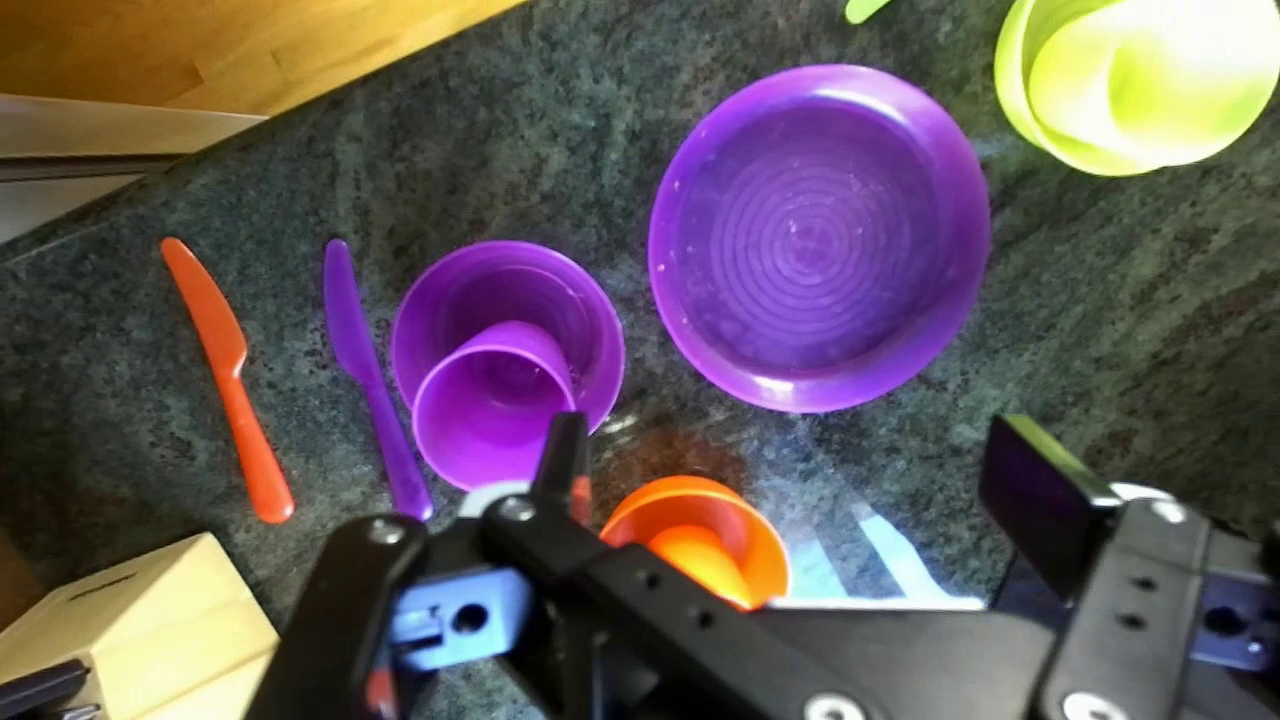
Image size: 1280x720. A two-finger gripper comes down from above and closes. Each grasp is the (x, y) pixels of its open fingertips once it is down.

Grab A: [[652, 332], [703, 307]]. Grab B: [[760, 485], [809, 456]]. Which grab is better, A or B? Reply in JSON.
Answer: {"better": "A", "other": "misses"}

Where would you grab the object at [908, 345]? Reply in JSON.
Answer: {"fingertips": [[896, 304], [963, 336]]}

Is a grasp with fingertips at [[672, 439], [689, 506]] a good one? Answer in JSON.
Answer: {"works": true}

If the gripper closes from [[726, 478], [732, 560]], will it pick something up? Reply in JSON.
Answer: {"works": false, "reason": "finger_hits_object"}

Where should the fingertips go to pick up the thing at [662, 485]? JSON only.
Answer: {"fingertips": [[662, 432], [674, 517]]}

